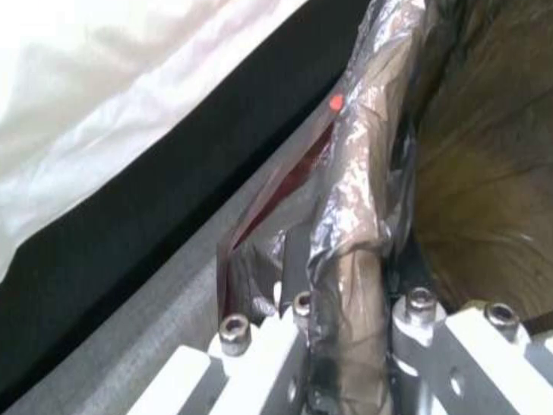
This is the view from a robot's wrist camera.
**distance camera the spot at pixel (28, 187)
(in m) Number only.**
0.193

**how far apart the spot at pixel (254, 106) and the spot at pixel (117, 94)
(in m) Number only.**
0.159

**So how far is the spot at pixel (28, 187) from the spot at pixel (139, 156)? (in m) Number only.**
0.078

**How long would a straight line from the spot at pixel (140, 39) to the spot at pixel (323, 82) be? (in m) Number only.**
0.290

**How do the spot at pixel (390, 68) and the spot at pixel (323, 82) compare, which is closer to the camera?**
spot at pixel (390, 68)

**From the camera's point of view, is the spot at pixel (139, 156) or the spot at pixel (140, 39) farther away?**
spot at pixel (139, 156)

